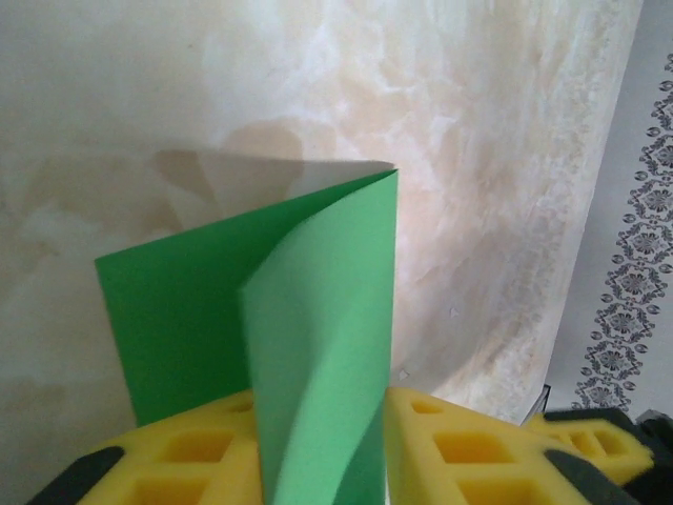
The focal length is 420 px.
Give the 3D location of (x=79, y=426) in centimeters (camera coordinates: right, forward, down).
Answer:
(-4.7, 7.6, 3.2)

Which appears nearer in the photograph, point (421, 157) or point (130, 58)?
point (130, 58)

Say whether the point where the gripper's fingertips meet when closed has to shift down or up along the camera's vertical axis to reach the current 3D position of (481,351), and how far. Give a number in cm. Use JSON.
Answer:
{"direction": "down", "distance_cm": 3.2}

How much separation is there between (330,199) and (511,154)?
165mm

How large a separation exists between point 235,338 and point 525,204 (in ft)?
0.819

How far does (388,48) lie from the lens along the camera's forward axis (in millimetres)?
122

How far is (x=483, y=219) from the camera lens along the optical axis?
0.224 meters

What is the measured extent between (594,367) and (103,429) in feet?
2.325

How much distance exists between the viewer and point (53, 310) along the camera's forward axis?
6.8 cm

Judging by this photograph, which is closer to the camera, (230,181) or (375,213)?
(230,181)

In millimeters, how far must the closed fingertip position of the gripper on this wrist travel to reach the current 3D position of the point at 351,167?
67

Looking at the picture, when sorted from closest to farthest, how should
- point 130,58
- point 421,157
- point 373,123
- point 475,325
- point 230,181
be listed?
point 130,58 < point 230,181 < point 373,123 < point 421,157 < point 475,325

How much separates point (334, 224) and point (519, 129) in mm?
181

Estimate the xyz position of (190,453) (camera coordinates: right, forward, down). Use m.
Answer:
(-0.025, 0.074, 0.036)

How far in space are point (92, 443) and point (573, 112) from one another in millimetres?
392

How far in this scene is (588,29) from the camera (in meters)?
0.313

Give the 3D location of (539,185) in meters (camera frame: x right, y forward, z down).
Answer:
(0.156, 0.304, -0.052)

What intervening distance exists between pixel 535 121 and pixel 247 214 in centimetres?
23.3

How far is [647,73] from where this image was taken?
0.553 metres

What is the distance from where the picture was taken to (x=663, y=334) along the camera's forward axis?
56.6cm

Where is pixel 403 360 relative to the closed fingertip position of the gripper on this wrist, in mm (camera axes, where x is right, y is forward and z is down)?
(32, 91, 12)

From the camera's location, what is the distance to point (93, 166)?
0.068m

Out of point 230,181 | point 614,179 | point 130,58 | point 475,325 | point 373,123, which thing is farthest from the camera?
point 614,179

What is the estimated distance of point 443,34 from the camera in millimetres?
145

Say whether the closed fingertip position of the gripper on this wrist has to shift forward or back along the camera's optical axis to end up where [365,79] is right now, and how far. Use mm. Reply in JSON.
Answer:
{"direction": "forward", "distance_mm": 24}

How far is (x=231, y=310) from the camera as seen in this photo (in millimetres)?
97

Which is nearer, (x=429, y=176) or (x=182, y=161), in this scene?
(x=182, y=161)
